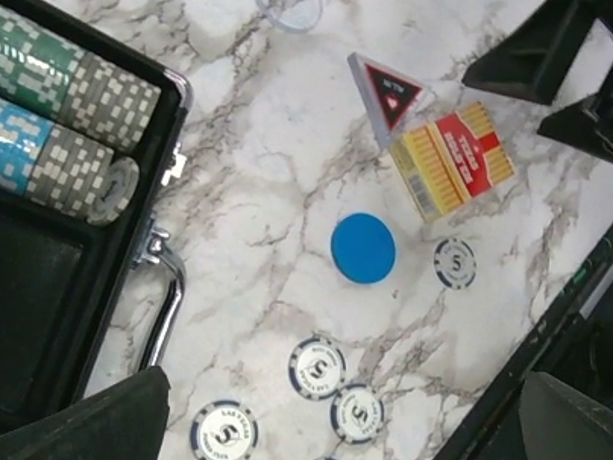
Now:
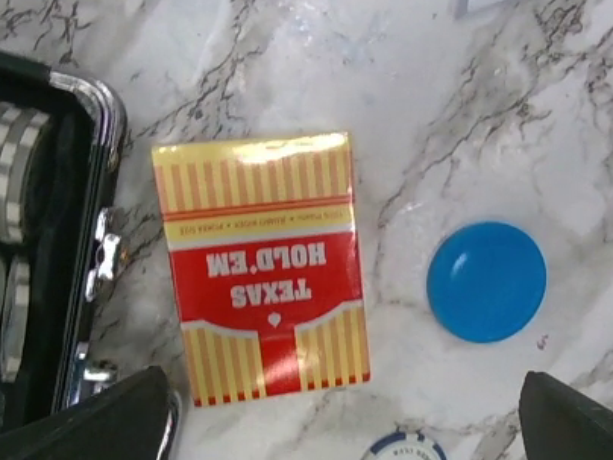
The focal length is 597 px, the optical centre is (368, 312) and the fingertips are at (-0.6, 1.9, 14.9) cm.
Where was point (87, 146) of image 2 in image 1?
[176, 107]
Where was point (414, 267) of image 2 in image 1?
[324, 234]
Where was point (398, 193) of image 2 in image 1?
[314, 191]
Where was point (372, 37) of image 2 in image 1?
[303, 110]
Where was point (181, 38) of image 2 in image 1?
[207, 88]
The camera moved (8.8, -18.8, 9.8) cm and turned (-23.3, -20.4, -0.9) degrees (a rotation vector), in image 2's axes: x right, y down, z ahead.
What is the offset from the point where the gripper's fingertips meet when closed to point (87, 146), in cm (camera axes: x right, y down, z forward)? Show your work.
Same point in image 1: (176, 107)
Lens distortion: small
Without the rotation = (176, 107) rotated by (23.3, 20.4, 0.9) degrees = (383, -210)
Shift in y = -210 − 146 = -356 px
Pixels from centre = -210 − 312 = -522 px
Depth = (focal length × move down − pixels from centre × move ahead) ÷ shift = (597 × (-18.8) − (-522) × 9.8) ÷ (-356) = (-11223.6 − (-5115.6)) ÷ (-356) = -6108 ÷ (-356) = 17.2 cm
Right of the camera = (x − centre x) × depth ÷ focal length = (87 − 368) × 17.2 ÷ 597 = -8.1 cm
Down from the camera = (y − centre y) × depth ÷ focal length = (146 − 312) × 17.2 ÷ 597 = -4.8 cm
From the fingertips = (right, down, depth) − fingertips = (-8.1, -4.8, 17.2) − (-0.6, 1.9, 14.9) = (-7.5, -6.7, 2.3) cm
Is that point where the fingertips would close? no
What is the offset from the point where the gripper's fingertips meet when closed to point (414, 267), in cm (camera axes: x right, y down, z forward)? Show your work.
Same point in image 1: (324, 234)
Lens distortion: small
Without the rotation = (324, 234) rotated by (23.3, 20.4, 0.9) degrees = (559, -55)
Shift in y = -55 − 267 = -322 px
Pixels from centre = -55 − 312 = -367 px
Depth = (focal length × move down − pixels from centre × move ahead) ÷ shift = (597 × (-18.8) − (-367) × 9.8) ÷ (-322) = (-11223.6 − (-3596.6)) ÷ (-322) = -7627 ÷ (-322) = 23.7 cm
Right of the camera = (x − centre x) × depth ÷ focal length = (414 − 368) × 23.7 ÷ 597 = 1.8 cm
Down from the camera = (y − centre y) × depth ÷ focal length = (267 − 312) × 23.7 ÷ 597 = -1.8 cm
From the fingertips = (right, down, depth) − fingertips = (1.8, -1.8, 23.7) − (-0.6, 1.9, 14.9) = (2.4, -3.7, 8.8) cm
Is that point where the fingertips would close? no
